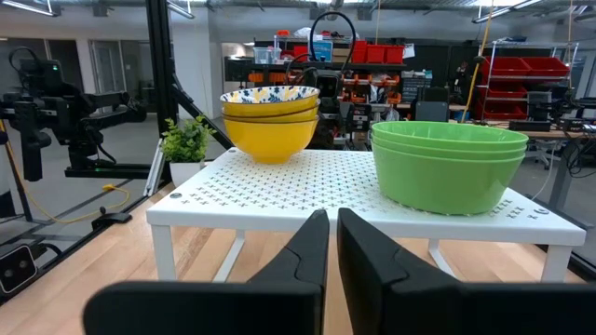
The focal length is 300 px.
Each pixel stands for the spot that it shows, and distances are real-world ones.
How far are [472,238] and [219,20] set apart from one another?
5240 mm

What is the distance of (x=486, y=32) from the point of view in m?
4.472

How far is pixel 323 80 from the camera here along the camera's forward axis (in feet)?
1.951

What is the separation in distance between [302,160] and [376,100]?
2248 mm

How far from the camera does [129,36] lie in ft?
13.440

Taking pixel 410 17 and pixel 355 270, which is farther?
pixel 410 17

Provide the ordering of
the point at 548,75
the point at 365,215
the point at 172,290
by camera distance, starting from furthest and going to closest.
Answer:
the point at 548,75
the point at 365,215
the point at 172,290

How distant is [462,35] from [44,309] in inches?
216.80

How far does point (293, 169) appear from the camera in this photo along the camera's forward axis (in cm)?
35.0

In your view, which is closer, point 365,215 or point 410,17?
point 365,215

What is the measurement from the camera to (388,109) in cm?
258.4

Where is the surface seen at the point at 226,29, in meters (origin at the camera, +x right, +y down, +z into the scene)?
(-1.193, -2.199, 4.721)

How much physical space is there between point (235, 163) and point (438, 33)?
5165 mm

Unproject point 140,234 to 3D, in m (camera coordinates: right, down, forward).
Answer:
(-0.278, 0.112, 0.513)

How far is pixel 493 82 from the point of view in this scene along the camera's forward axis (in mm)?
4111

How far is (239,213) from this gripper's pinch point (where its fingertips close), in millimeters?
139

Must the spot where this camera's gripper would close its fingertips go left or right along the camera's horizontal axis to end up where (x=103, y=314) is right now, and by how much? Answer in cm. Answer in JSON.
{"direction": "left", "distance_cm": 3.5}

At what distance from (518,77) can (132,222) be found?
4678mm

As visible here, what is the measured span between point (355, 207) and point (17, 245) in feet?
1.441

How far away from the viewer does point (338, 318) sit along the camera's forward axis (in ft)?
1.105

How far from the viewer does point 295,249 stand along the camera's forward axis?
7.3 cm

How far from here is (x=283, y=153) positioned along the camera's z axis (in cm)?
37.2

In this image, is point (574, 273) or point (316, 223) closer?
point (316, 223)

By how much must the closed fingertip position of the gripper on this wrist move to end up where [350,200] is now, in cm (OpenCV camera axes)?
(3.1, 0.9, 15.3)

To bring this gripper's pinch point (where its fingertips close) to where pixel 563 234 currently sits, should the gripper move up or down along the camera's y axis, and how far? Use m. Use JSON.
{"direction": "down", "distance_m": 0.029}

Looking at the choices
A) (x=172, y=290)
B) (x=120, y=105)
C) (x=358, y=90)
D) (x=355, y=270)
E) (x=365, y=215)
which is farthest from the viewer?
(x=358, y=90)

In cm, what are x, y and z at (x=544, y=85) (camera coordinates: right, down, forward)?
(302.3, -104.4, 371.8)
